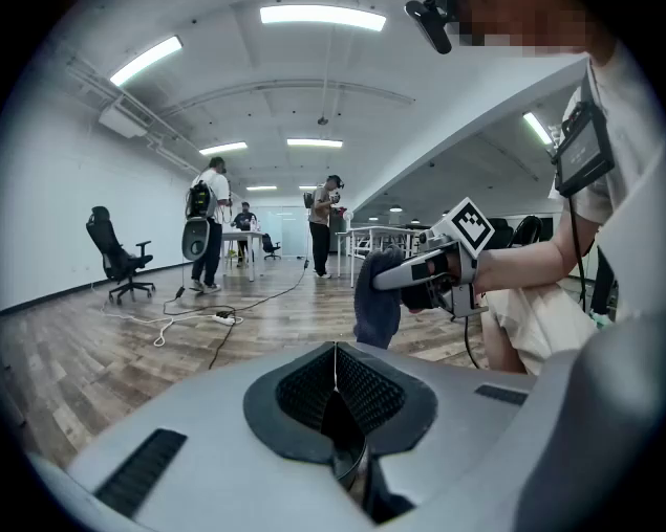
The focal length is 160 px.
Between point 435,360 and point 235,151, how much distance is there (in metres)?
5.322

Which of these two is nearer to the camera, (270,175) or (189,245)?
(189,245)

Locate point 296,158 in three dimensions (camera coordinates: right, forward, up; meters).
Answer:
(-1.023, 3.855, 2.992)

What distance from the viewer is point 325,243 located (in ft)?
8.428

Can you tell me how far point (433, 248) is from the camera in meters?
0.198

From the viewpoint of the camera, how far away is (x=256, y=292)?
1745mm

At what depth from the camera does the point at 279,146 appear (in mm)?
3278

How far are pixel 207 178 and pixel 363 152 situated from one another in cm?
360.6

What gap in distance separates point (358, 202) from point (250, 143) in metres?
3.722

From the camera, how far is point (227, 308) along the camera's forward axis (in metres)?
1.257

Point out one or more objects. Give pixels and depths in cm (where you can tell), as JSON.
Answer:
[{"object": "office chair", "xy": [114, 255]}, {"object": "cloth", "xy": [377, 296], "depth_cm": 19.4}]

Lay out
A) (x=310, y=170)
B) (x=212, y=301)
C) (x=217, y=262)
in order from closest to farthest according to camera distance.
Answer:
(x=212, y=301), (x=217, y=262), (x=310, y=170)

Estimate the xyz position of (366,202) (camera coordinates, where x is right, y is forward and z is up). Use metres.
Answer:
(1.094, 4.908, 2.079)

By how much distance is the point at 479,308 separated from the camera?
0.183 metres

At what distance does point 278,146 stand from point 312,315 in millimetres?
4136

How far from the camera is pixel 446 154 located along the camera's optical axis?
227.5 cm

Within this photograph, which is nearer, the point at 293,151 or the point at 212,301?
the point at 212,301

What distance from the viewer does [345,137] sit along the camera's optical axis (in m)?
3.015
